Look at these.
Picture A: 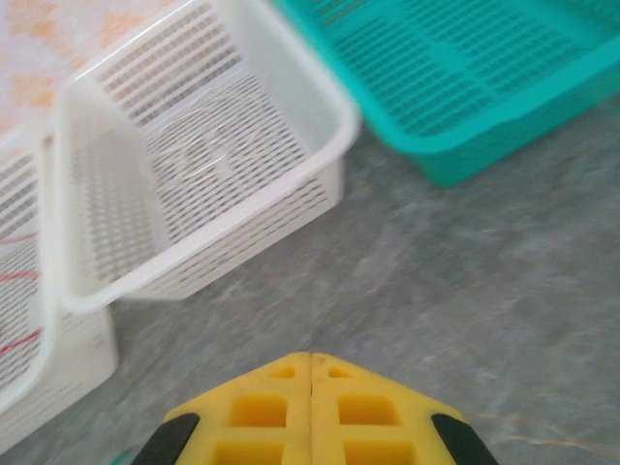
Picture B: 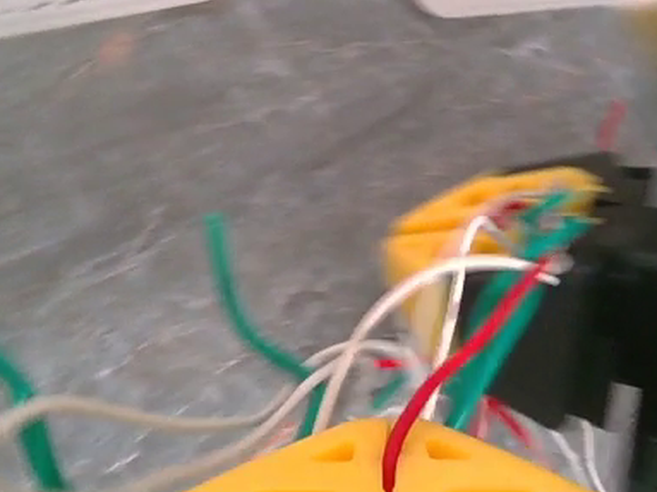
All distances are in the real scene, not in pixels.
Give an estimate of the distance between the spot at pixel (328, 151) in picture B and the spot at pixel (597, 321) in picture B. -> It comes to 16.0 cm.
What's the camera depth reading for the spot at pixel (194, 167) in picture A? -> Approximately 45.0 cm.
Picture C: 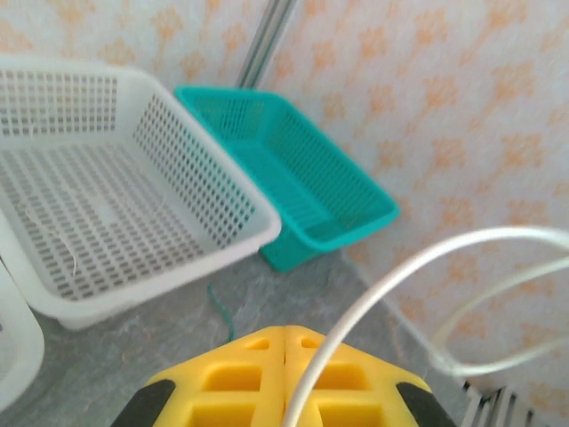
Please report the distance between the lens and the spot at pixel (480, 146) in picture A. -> Depth: 26.9 cm.
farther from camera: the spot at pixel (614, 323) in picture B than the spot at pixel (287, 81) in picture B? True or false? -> false
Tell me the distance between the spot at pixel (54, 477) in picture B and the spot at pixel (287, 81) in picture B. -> They're about 17.7 cm apart.
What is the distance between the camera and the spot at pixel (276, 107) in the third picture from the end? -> 44.7 cm, roughly.
